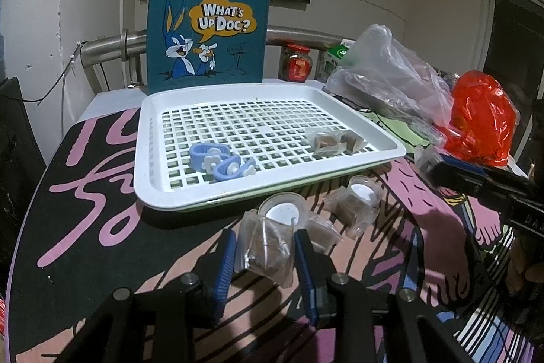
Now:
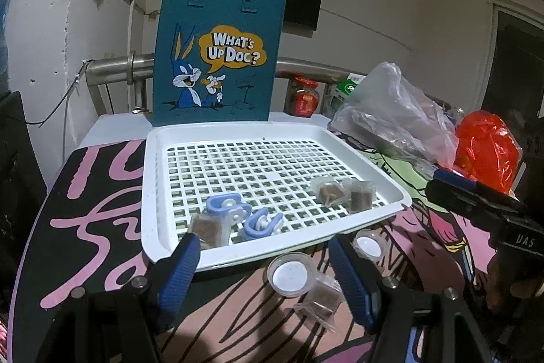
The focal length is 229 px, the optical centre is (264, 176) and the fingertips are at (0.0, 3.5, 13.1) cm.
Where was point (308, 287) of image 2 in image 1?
[301, 225]
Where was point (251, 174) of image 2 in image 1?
[243, 129]
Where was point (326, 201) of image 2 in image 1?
[317, 148]
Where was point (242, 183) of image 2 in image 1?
[234, 136]
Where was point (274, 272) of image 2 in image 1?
[266, 213]
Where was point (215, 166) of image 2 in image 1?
[208, 124]
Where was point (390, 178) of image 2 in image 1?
[383, 131]
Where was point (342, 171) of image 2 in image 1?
[335, 125]
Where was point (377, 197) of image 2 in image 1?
[369, 146]
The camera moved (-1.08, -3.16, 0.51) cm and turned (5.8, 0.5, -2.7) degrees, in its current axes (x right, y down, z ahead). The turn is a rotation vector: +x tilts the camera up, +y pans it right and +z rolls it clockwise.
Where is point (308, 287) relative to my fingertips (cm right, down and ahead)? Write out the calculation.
Same point in image 1: (301, 225)
Lens distortion: too large to triangulate
Estimated depth ≈ 16.7 cm
Right of the camera ≈ 3.5 cm
Down from the camera ≈ 9.0 cm
Offset = (right, down, depth) − fingertips = (3.5, 9.0, 16.7) − (0.0, 3.5, 13.1) = (3.5, 5.5, 3.6) cm
If I closed now, would that point be between the fingertips? no
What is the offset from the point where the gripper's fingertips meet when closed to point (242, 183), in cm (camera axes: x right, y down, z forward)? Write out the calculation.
Same point in image 1: (234, 136)
Lens distortion: small
With the camera's turn undone = (234, 136) rotated by (-5.8, -0.5, 2.7) degrees = (234, 158)
Disparity in y = 158 − 183 = -25 px
Pixels from centre = 158 − 176 = -18 px
Depth = (focal length × move down − pixels from centre × move ahead) ÷ disparity = (229 × (-3.16) − (-18) × 0.51) ÷ (-25) = (-723.64 − (-9.18)) ÷ (-25) = -714.46 ÷ (-25) = 28.6 cm
Right of the camera = (x − centre x) × depth ÷ focal length = (242 − 264) × 28.6 ÷ 229 = -2.7 cm
Down from the camera = (y − centre y) × depth ÷ focal length = (183 − 176) × 28.6 ÷ 229 = 0.9 cm
Offset = (right, down, depth) − fingertips = (-2.7, 0.9, 28.6) − (0.0, 3.5, 13.1) = (-2.7, -2.6, 15.5) cm
If I closed now, would that point be between the fingertips? no
